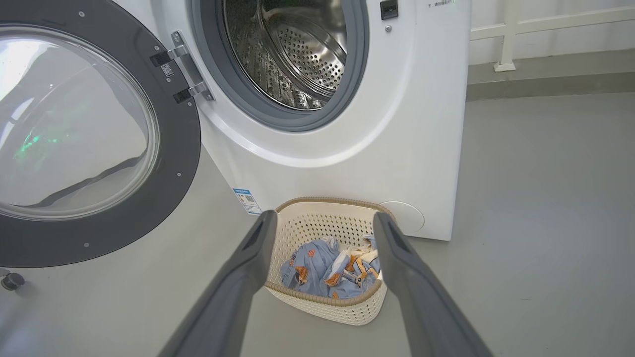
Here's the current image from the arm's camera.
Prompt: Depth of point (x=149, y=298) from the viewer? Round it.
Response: 63 centimetres

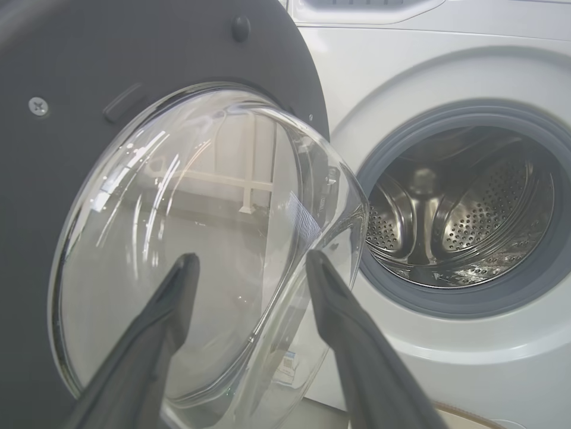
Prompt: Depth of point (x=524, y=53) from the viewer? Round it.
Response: 35 centimetres

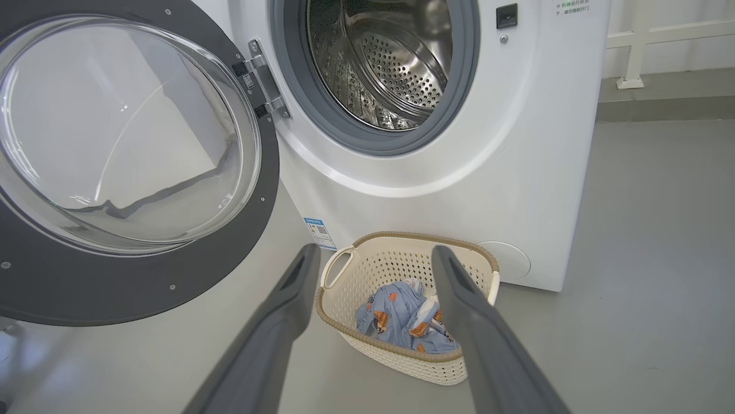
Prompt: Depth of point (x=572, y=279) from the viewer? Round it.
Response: 52 centimetres

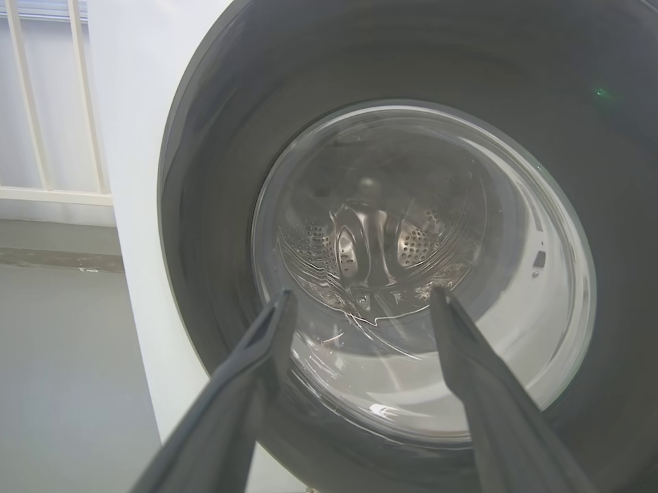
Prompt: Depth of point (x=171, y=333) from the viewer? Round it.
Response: 42 centimetres

